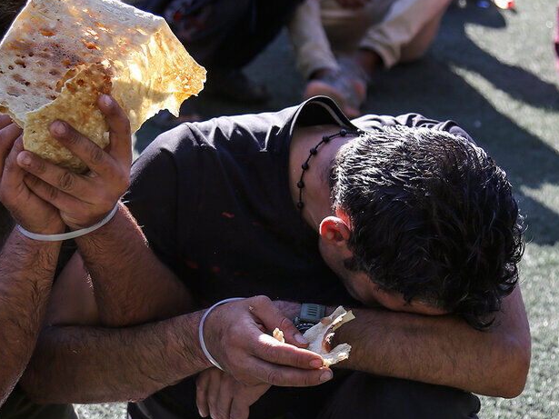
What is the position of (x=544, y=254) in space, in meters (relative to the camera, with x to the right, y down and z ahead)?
(0.89, 0.15, 3.16)

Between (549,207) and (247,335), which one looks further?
(549,207)

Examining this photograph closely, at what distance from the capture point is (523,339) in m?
1.87

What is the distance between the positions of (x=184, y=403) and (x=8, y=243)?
1.81ft

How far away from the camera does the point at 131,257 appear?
5.62ft

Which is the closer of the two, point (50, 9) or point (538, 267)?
point (50, 9)

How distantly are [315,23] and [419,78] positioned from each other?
0.65 m

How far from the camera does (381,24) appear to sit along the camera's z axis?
4545mm

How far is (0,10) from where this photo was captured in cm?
162

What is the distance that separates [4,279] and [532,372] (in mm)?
1577

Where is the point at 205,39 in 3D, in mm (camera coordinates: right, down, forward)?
(-314, -724, 3977)

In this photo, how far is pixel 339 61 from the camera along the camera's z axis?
14.8ft

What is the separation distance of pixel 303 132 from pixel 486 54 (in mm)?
3319

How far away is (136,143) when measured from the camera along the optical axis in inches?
149

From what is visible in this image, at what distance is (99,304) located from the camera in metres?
1.80

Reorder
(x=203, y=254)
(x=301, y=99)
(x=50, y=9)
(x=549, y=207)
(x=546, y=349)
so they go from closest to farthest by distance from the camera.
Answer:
(x=50, y=9) → (x=203, y=254) → (x=546, y=349) → (x=549, y=207) → (x=301, y=99)

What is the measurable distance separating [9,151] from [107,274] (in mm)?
316

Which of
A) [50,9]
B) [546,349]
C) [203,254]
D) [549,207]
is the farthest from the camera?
[549,207]

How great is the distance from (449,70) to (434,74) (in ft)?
0.34

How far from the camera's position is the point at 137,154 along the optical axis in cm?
362

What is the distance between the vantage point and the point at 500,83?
15.2 ft

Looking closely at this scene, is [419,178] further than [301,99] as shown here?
No

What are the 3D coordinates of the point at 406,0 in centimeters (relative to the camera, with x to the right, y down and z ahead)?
(63, -104, 460)
